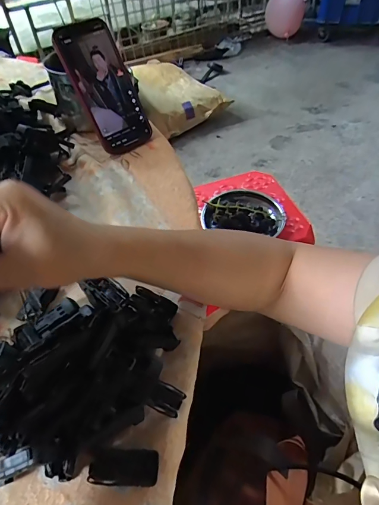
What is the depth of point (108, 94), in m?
0.458
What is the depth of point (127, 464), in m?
0.237
